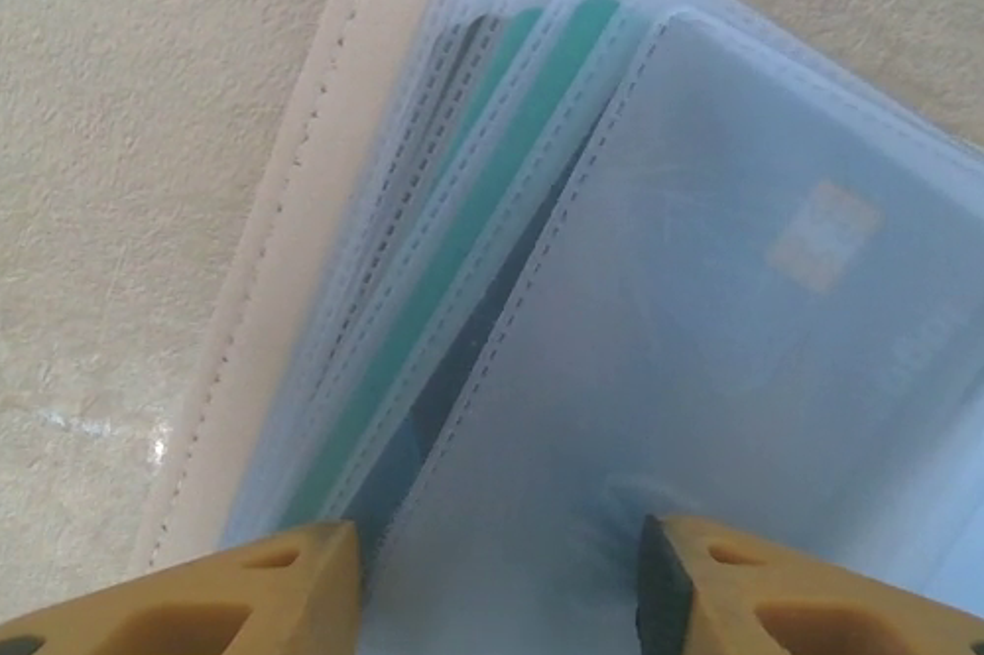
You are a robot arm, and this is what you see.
[request] Must the jaws be moved left so they line up with the open card holder near [298, 229]?
[reply] Yep.
[request] Quick check: fingertips to the open card holder near [298, 229], along the approach axis, how far? Tell me briefly.
[reply] Estimated 2 centimetres.
